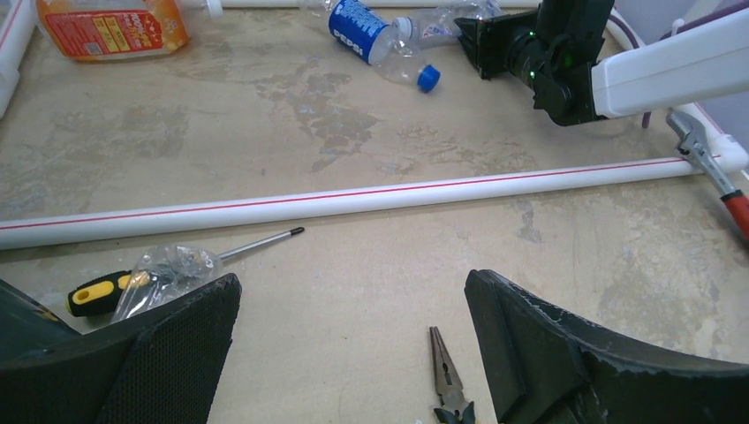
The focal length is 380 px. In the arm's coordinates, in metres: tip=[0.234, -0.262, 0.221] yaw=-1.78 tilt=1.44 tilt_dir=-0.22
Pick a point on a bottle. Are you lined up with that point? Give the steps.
Bottle: at (367, 35)
Spot straight below the gripper: (339, 382)
Error right in the image: about 0.008 m
Error up in the image: about 0.417 m
Image right, in the arm's axes = (cos(yaw), sin(yaw)) = (cos(-1.78), sin(-1.78)) = (-0.208, -0.978)
Image up, in the arm's axes = (-sin(yaw), cos(yaw)) = (0.978, -0.208)
Move = error right * image right + error up * image up = 0.008 * (-0.208, -0.978) + 0.417 * (0.978, -0.208) = (0.406, -0.095) m
New position = tip + move = (0.234, -0.262) + (0.406, -0.095) = (0.640, -0.357) m
Length of the move = sqrt(0.406^2 + (-0.095)^2) = 0.417 m
Lined up (within 0.02 m)? 0.417 >= 0.02, so no
